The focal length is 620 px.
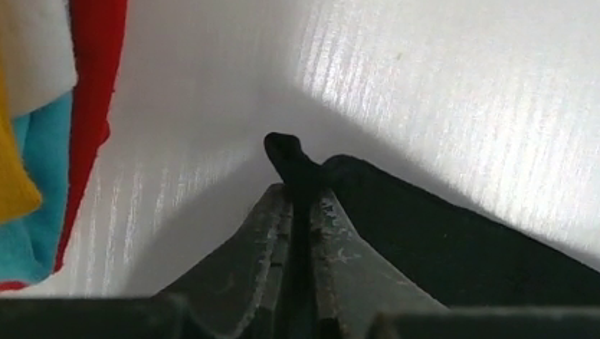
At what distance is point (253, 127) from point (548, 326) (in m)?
0.13

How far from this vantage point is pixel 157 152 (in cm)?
16.2

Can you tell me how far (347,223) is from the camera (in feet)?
0.38

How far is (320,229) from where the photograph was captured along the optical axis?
0.11 meters

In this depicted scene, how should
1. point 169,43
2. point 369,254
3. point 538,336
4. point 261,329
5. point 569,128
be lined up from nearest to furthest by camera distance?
point 538,336 < point 261,329 < point 369,254 < point 169,43 < point 569,128

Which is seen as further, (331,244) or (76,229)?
(76,229)

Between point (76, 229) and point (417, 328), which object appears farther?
point (76, 229)

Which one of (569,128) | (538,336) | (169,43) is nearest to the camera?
(538,336)

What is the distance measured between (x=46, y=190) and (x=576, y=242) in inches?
6.07

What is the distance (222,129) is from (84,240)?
0.160 feet

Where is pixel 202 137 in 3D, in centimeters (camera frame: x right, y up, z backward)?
(-2.6, 0.9, -16.2)

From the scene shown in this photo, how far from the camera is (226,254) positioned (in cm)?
9.9

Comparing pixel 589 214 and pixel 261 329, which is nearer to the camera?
pixel 261 329

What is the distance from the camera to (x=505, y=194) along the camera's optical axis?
18.2 cm

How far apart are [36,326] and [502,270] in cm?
15.0

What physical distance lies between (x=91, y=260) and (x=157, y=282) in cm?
1.9

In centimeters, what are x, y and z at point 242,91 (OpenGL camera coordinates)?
(-1.5, 2.0, -15.8)

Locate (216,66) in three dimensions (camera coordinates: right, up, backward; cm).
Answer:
(-2.1, 2.6, -15.5)

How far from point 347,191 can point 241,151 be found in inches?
1.21

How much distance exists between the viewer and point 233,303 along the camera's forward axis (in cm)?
7.9

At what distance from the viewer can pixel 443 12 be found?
157 mm

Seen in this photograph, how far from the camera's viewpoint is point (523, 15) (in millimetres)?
160

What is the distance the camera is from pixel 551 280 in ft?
0.61
